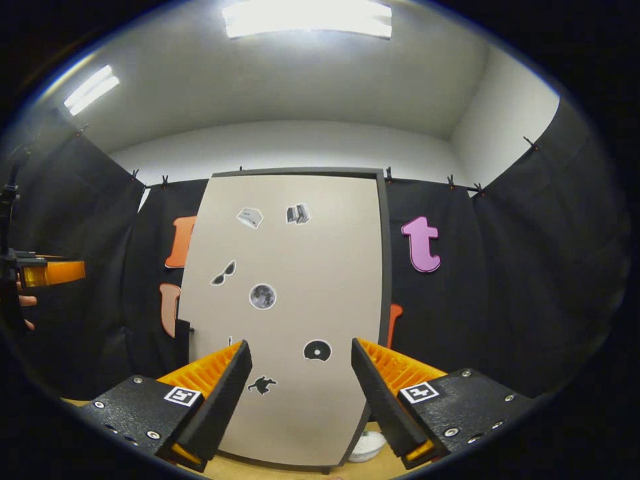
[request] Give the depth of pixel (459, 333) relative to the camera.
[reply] 25.1 in
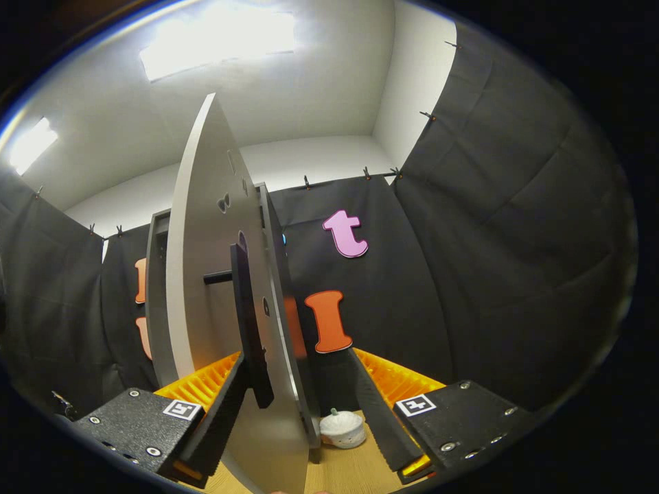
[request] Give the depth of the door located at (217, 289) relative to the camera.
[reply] 5.5 in
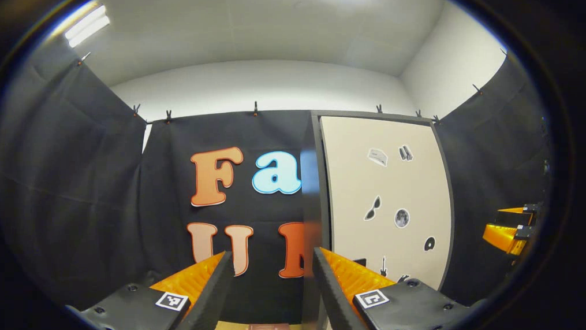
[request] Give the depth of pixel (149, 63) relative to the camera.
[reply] 58.4 in
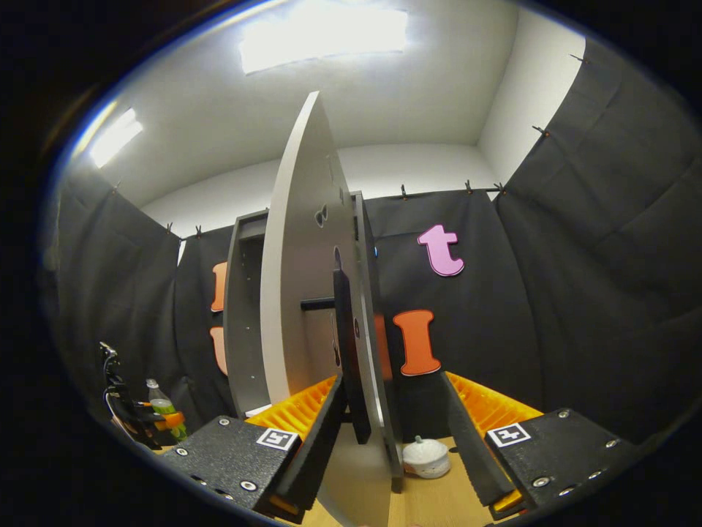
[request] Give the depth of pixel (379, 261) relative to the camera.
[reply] 30.2 in
